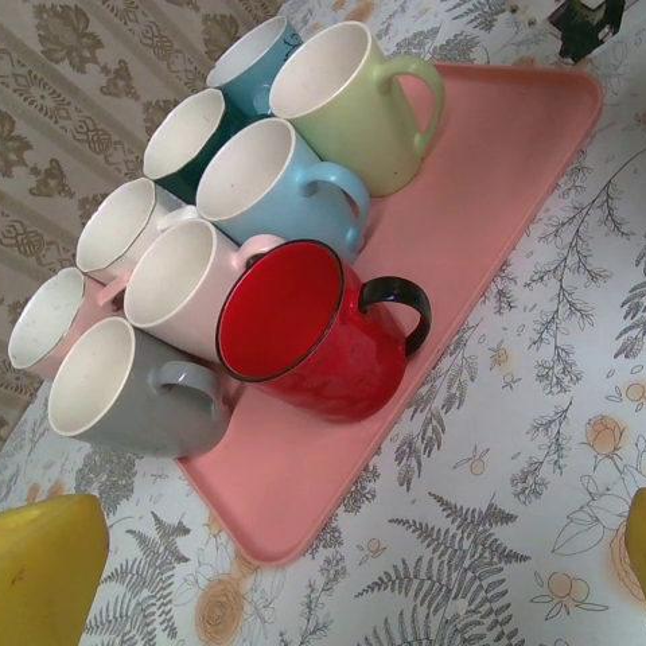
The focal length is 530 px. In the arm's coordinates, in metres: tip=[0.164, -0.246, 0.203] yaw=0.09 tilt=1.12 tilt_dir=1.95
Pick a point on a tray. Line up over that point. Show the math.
Tray: at (512, 162)
Where the gripper would land: (583, 603)
Error right in the picture ≈ 0.018 m (measured in the arm's xy plane; from this camera angle, the point appears left of the landing spot)
Error up in the picture ≈ 0.265 m
Picture right, in the arm's axes = (cos(yaw), sin(yaw)) = (cos(0.09), sin(0.09)) = (0.996, 0.090)
Picture up, in the arm's axes = (-sin(yaw), cos(yaw)) = (-0.090, 0.996)
Move = error right × picture right + error up × picture up = 0.018 × (0.996, 0.090) + 0.265 × (-0.090, 0.996) = (-0.006, 0.266) m
New position = tip + move = (0.164, -0.246) + (-0.006, 0.266) = (0.158, 0.020) m
Length of the move = √((-0.006)² + 0.266²) = 0.266 m
Lined up already (within 0.02 m)? 0.266 ≥ 0.02, so no
